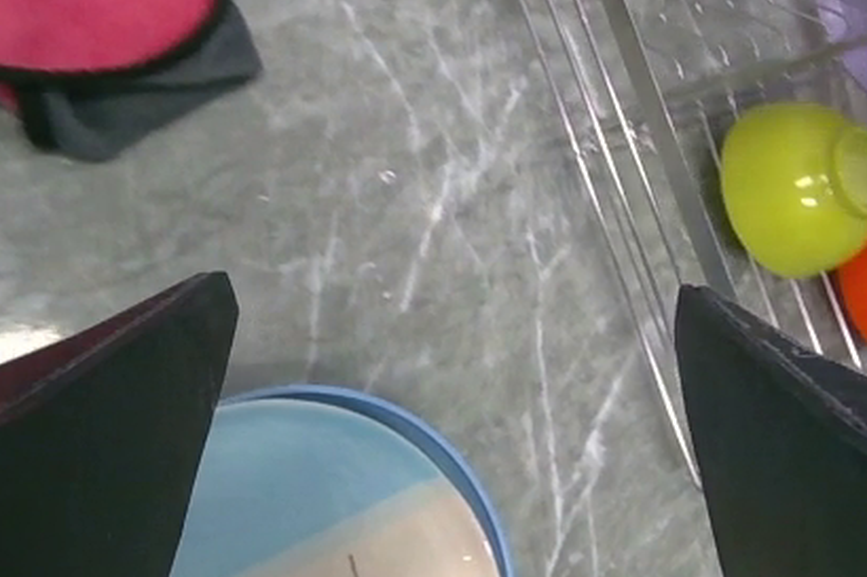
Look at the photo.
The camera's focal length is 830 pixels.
The yellow-green bowl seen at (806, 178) - right of the hand or not? Reply YES or NO. YES
Would the yellow-green bowl remain out ahead of the end effector after it moves 50 centimetres forward? Reply YES or NO. NO
